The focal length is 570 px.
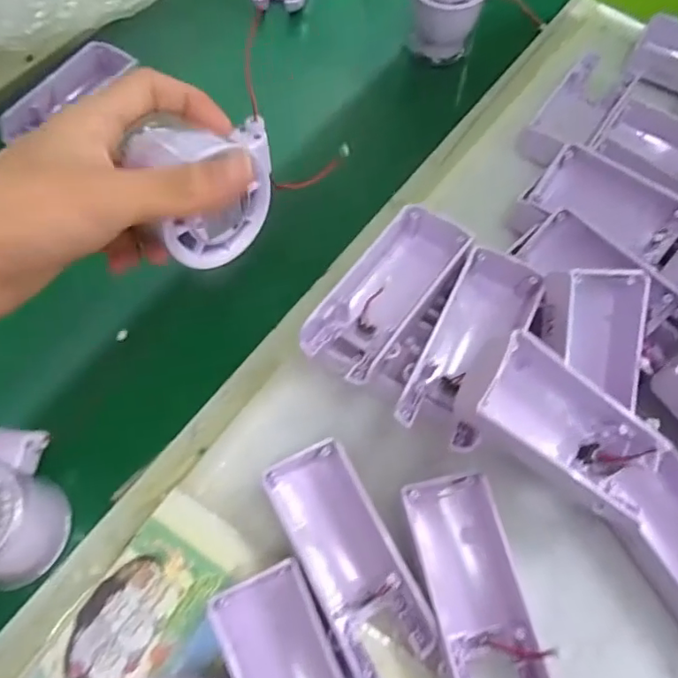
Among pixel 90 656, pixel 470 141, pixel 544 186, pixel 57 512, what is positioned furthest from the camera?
pixel 470 141

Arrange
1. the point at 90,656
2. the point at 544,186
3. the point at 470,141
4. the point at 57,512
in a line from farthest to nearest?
the point at 470,141
the point at 544,186
the point at 57,512
the point at 90,656

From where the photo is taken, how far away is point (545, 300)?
30.8 centimetres

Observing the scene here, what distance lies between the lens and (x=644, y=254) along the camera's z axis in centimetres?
35.7

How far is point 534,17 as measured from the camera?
0.49 m

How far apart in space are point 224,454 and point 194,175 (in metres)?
0.16

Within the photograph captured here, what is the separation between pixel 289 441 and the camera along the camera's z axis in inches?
12.54

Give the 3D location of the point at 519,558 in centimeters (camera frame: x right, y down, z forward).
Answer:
(9.4, 11.5, 30.1)

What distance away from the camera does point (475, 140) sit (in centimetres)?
42.0

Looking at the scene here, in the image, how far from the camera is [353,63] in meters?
0.52

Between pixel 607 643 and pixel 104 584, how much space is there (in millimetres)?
253

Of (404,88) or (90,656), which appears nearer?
(90,656)

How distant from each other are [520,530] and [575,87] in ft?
1.07

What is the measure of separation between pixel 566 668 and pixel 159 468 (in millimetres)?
233

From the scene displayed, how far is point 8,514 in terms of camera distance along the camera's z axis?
0.26 meters

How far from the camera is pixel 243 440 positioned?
0.32 metres

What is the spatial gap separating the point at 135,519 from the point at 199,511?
0.123 feet

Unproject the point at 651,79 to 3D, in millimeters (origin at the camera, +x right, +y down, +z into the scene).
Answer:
(239, -199, 444)

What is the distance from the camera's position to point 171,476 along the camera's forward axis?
315 millimetres

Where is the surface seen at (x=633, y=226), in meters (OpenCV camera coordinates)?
(0.185, -0.071, 0.365)

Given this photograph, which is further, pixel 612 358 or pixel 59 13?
pixel 59 13

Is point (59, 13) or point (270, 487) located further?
point (59, 13)

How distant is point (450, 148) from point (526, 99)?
2.55 inches
